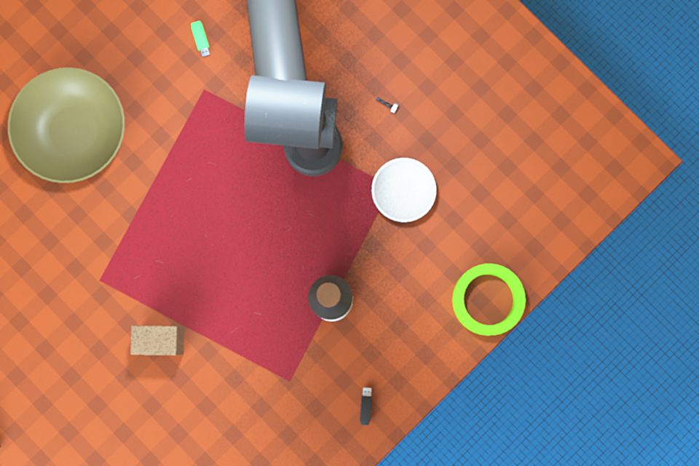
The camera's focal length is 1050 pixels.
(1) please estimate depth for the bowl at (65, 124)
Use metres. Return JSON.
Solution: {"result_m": 1.57}
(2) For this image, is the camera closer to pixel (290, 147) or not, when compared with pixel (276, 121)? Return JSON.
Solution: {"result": false}
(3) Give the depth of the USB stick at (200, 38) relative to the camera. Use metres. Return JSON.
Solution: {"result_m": 1.58}
